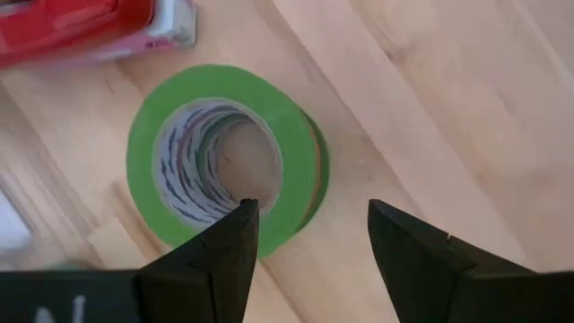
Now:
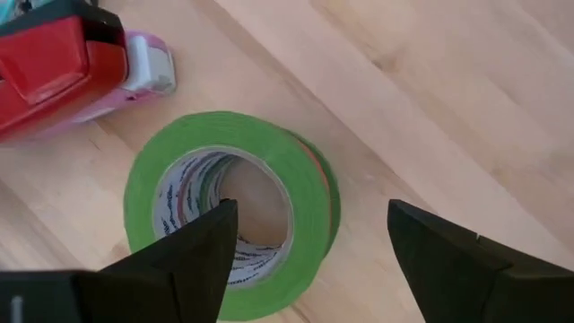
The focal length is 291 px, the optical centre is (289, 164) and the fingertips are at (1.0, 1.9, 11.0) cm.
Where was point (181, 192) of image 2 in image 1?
[183, 139]
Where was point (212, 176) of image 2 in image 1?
[214, 131]
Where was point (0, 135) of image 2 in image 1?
[20, 56]
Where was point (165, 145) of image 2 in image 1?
[175, 90]
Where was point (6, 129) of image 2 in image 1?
[27, 50]
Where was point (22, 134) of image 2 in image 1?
[41, 58]
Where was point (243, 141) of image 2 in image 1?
[249, 98]
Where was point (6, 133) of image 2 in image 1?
[25, 54]
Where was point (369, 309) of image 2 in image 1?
[336, 283]
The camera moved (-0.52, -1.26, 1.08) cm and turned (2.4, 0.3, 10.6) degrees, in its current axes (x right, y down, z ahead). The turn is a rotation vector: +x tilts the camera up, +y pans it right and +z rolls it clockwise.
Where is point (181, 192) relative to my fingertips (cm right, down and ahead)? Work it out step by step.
Match in image 1: (183, 139)
Lens distortion: small
Corrected for the turn = (183, 139) rotated by (-2.4, -0.3, -10.6) degrees = (180, 171)
Disparity in y = 171 - 192 = -21 px
Pixels from centre = 171 - 164 = 7 px
Depth = (focal length × move down - pixels from centre × move ahead) / disparity = (291 × (-1.26) - 7 × 1.08) / (-21) = (-366.66 - 7.56) / (-21) = -374.22 / (-21) = 17.8 cm
Right of the camera = (x - centre x) × depth / focal length = (181 - 289) × 17.8 / 291 = -6.6 cm
Down from the camera = (y - centre y) × depth / focal length = (192 - 164) × 17.8 / 291 = 1.7 cm
From the fingertips = (right, down, depth) - fingertips = (-6.6, 1.7, 17.8) - (1.0, 1.9, 11.0) = (-7.6, -0.2, 6.8) cm
If I closed now, would that point be between the fingertips? no
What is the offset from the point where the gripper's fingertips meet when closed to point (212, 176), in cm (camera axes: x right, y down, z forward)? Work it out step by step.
Match in image 1: (214, 131)
Lens distortion: small
Corrected for the turn = (214, 131) rotated by (-2.4, -0.3, -10.6) degrees = (209, 158)
Disparity in y = 158 - 176 = -18 px
Pixels from centre = 158 - 164 = -6 px
Depth = (focal length × move down - pixels from centre × move ahead) / disparity = (291 × (-1.26) - (-6) × 1.08) / (-18) = (-366.66 - (-6.48)) / (-18) = -360.18 / (-18) = 20.0 cm
Right of the camera = (x - centre x) × depth / focal length = (212 - 289) × 20.0 / 291 = -5.3 cm
Down from the camera = (y - centre y) × depth / focal length = (176 - 164) × 20.0 / 291 = 0.8 cm
From the fingertips = (right, down, depth) - fingertips = (-5.3, 0.8, 20.0) - (1.0, 1.9, 11.0) = (-6.3, -1.1, 9.0) cm
If I closed now, would that point be between the fingertips? no
